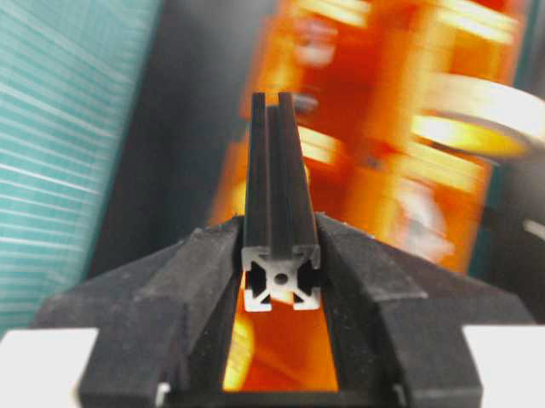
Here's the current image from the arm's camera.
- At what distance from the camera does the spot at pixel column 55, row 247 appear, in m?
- 0.431 m
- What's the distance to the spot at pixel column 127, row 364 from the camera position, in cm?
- 7.7 cm
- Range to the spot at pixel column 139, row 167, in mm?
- 507 mm
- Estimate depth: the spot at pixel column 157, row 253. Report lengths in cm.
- 11.3 cm
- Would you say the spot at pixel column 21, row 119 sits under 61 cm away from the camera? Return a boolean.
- True
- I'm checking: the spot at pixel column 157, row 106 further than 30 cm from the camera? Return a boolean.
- True
